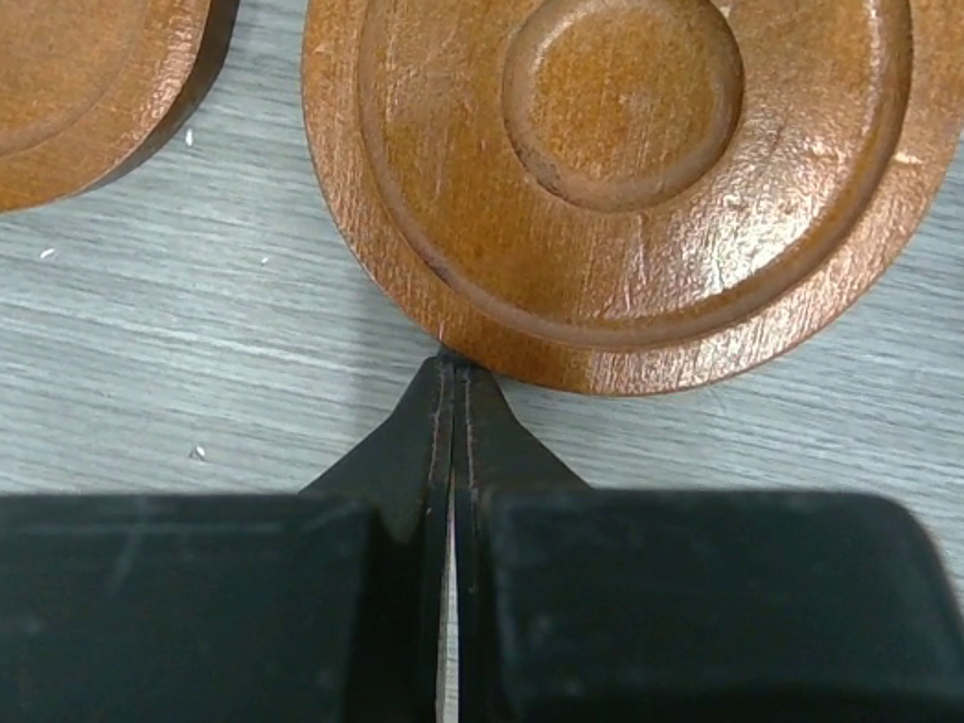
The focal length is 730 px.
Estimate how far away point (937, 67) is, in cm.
11.3
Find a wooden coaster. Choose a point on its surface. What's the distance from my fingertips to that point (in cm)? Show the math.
Where the fingertips would meet: pixel (454, 376), depth ≈ 14.9 cm
Wooden coaster: pixel (635, 89), depth ≈ 12.2 cm
Forward = object depth − fingertip depth = 12.2 − 14.9 = -2.7 cm
Right of the fingertips ≈ 3.1 cm
Down from the fingertips ≈ -5.2 cm
Distance = √(forward² + right² + down²) = √((-2.7)² + 3.1² + (-5.2)²) = 6.6 cm
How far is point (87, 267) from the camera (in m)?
0.152
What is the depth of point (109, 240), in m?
0.149
